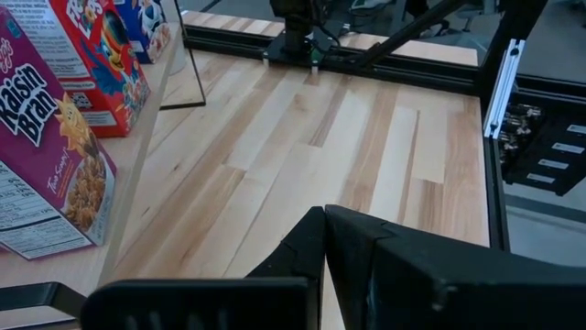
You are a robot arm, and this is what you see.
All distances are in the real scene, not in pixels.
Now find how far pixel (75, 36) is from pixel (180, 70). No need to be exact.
roughly 0.45 m
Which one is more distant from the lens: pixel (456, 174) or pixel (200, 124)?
pixel (200, 124)
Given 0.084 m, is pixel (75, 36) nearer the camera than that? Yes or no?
no
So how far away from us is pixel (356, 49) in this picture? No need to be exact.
roughly 0.64 m
